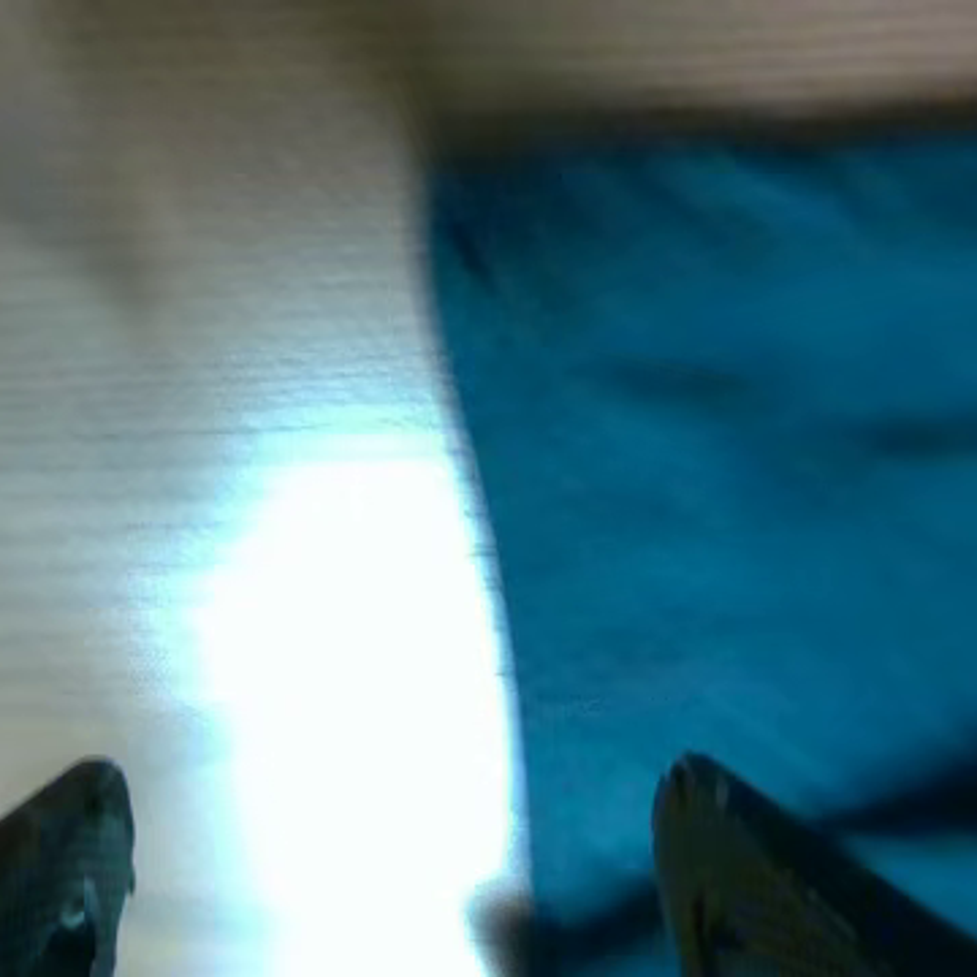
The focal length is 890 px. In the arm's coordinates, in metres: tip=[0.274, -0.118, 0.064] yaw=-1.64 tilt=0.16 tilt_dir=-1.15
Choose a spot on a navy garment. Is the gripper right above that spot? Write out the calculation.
Navy garment: pixel (856, 370)
Going straight down, the gripper lands at: (336, 518)
Gap right in the picture ≈ 0.099 m
Gap up in the picture ≈ 0.027 m
Picture right, in the arm's axes = (cos(yaw), sin(yaw)) = (cos(-1.64), sin(-1.64)) = (-0.069, -0.998)
Picture up, in the arm's axes = (-sin(yaw), cos(yaw)) = (0.998, -0.069)
Move = gap right × picture right + gap up × picture up = 0.099 × (-0.069, -0.998) + 0.027 × (0.998, -0.069) = (0.020, -0.101) m
Goal = tip + move = (0.274, -0.118) + (0.020, -0.101) = (0.294, -0.219) m
Length of the move = √(0.020² + (-0.101)²) = 0.103 m
Lined up (within 0.02 m)? 0.103 ≥ 0.02, so no
